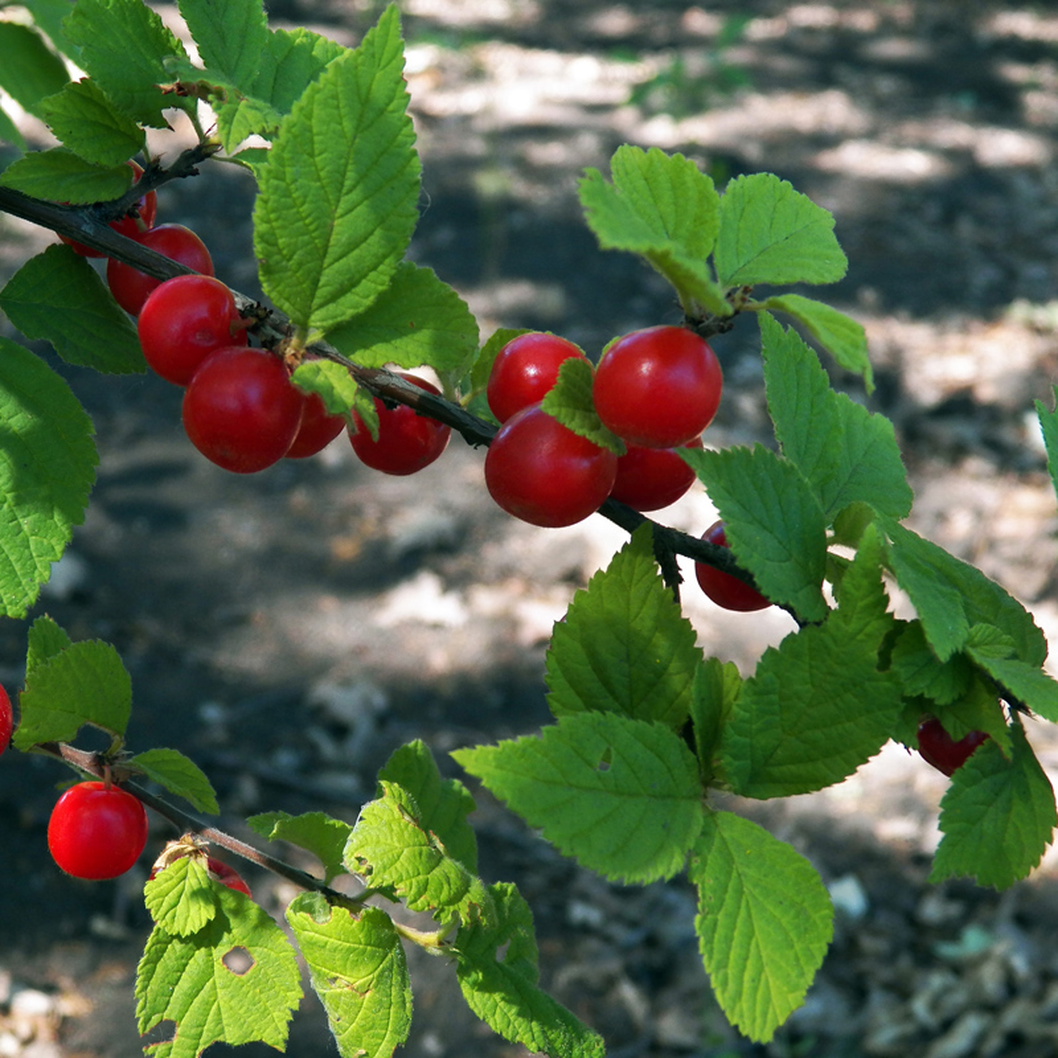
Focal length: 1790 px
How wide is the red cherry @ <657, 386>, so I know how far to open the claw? About 0.6 in
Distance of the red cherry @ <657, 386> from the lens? About 8.0 in
